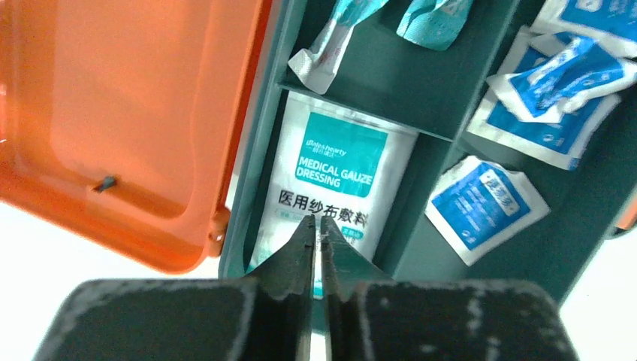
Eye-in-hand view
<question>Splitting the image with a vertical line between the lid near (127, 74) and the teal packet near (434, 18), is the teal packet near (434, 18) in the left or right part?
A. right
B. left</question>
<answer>A. right</answer>
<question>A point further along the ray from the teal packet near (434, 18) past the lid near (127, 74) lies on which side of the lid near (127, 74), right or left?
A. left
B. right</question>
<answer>A. left</answer>
